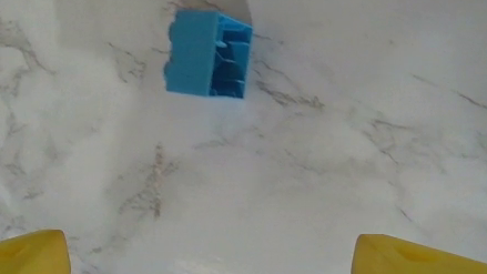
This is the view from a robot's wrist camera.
Distance from the end of the fingers to the loose blue brick @ [209, 54], please. Measure in centimeters.
approx. 8.1cm
